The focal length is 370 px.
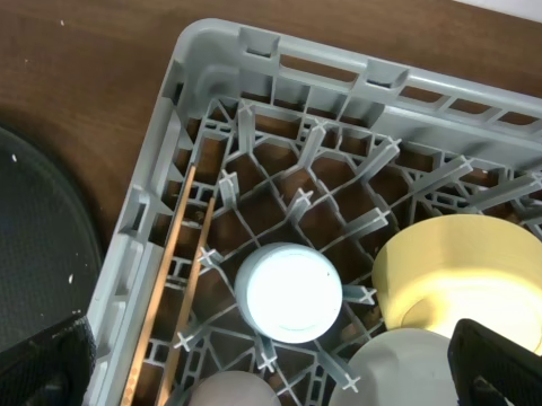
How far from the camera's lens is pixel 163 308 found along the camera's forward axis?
11.92 inches

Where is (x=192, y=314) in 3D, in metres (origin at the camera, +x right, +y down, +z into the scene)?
(-0.064, 0.090, 0.296)

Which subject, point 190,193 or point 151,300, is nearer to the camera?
point 151,300

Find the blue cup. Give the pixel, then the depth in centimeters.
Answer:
(288, 294), 21.4 centimeters

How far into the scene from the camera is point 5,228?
316mm

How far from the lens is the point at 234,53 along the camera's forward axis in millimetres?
281

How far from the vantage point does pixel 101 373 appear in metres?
0.239

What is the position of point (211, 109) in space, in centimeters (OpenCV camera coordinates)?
(-5.5, -8.6, 33.7)

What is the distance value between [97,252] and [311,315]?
19.8cm

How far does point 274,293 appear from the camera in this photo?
214 mm

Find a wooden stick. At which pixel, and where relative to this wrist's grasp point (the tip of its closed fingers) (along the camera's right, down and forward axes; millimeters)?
(190,284), offset (-64, 32, 201)

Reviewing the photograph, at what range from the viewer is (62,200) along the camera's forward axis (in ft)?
1.058

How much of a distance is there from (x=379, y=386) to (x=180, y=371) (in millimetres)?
151

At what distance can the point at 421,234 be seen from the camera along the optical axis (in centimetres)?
23.8

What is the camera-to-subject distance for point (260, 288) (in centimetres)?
21.4

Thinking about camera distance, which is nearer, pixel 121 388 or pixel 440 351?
pixel 440 351

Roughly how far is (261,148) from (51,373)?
0.908 feet

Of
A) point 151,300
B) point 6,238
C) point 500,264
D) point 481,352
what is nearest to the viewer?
point 481,352

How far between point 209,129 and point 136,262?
14.0cm
